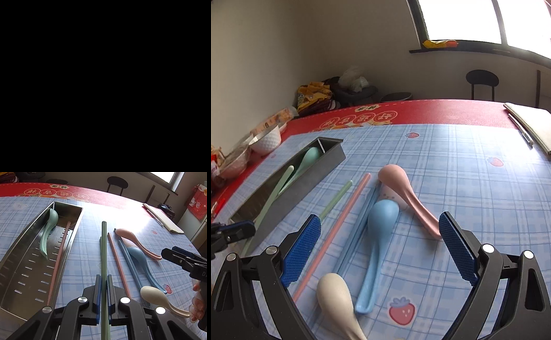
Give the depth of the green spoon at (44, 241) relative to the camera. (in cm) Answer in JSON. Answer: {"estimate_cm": 20.1}
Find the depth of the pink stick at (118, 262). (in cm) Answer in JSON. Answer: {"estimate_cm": 23.9}
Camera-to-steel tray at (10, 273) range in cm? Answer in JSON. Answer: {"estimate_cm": 13.8}
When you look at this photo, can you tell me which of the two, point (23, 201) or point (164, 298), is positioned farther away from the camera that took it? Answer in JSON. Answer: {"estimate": "point (23, 201)"}
